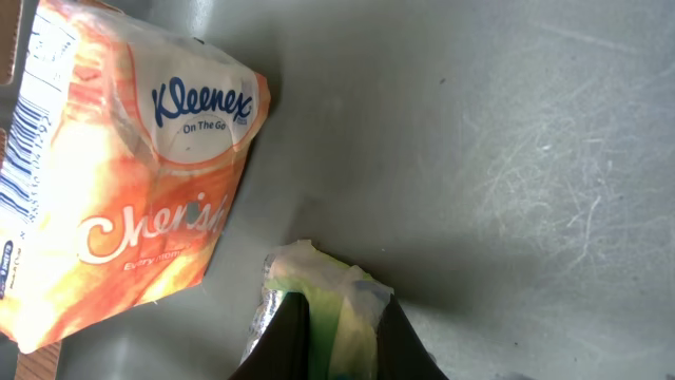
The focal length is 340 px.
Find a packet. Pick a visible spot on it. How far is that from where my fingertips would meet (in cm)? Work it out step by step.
Where the fingertips would meet: pixel (334, 312), depth ≈ 9.5 cm
Packet: pixel (141, 109), depth ≈ 6.8 cm
Forward = object depth − fingertip depth = 6.8 − 9.5 = -2.7 cm
Right of the fingertips ≈ -3.9 cm
Down from the fingertips ≈ -5.0 cm
Total distance = √(forward² + right² + down²) = √((-2.7)² + (-3.9)² + (-5.0)²) = 6.9 cm
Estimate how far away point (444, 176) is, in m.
0.097
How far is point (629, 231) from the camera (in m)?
0.086
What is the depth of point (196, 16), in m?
0.106
